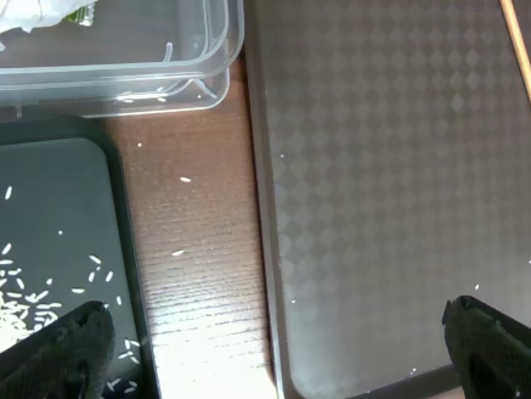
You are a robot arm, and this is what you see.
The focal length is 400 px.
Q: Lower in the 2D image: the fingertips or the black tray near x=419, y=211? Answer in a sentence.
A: In the 2D image, the fingertips appear lower than the black tray near x=419, y=211.
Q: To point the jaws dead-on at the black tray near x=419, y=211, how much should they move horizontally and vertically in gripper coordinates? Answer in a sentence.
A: Move the gripper 11.4 centimetres right and 8.6 centimetres down.
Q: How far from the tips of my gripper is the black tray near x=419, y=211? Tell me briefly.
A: approx 24.5 centimetres
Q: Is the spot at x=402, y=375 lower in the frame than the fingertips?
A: Yes.
